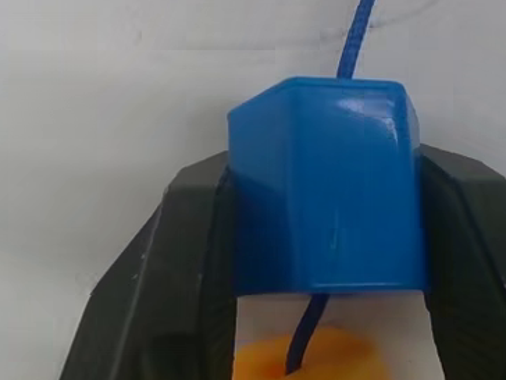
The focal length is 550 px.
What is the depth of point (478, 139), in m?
0.109
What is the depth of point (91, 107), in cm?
12.0
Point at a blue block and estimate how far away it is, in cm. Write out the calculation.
Location: (323, 159)
Edges: (321, 78), (331, 291)
Apparent span = sqrt((331 - 321)^2 + (291 - 78)^2) = 213 px
True span: about 3.1 cm
Depth = focal length * true span / apparent span = 550 * 3.1 / 213 = 8.0 cm
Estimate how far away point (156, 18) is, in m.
0.122
